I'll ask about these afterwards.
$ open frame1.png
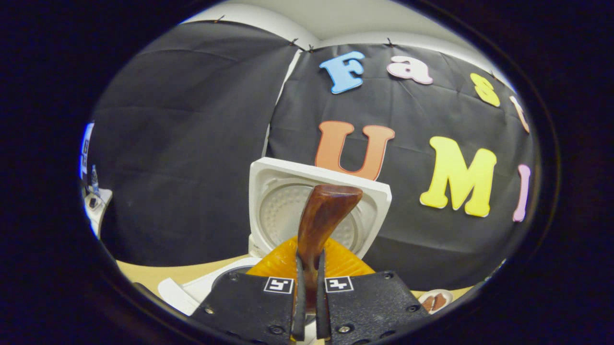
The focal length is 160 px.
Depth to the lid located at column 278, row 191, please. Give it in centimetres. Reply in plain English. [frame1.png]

Roughly 23.7 cm from the viewpoint.

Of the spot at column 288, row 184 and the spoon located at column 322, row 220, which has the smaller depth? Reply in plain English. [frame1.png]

The spoon located at column 322, row 220 sits closer.

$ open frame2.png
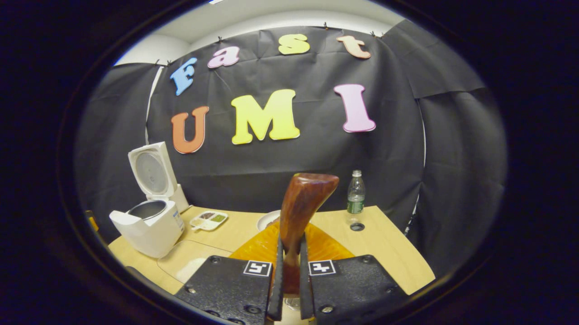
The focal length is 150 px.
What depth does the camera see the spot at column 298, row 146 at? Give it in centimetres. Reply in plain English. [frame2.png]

Somewhere near 67.7 cm.

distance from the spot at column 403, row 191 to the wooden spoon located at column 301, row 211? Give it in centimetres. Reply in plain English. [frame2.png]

88.6 cm or so.

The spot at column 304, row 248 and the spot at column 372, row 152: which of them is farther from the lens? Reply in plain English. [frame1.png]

The farther one is the spot at column 372, row 152.

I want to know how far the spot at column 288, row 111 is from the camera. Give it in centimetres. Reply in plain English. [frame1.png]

That's 69.4 cm.

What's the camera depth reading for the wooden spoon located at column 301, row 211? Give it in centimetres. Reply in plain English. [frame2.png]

The wooden spoon located at column 301, row 211 sits about 8.8 cm away.

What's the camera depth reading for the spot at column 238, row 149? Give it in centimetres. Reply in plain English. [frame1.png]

Maybe 65.8 cm.

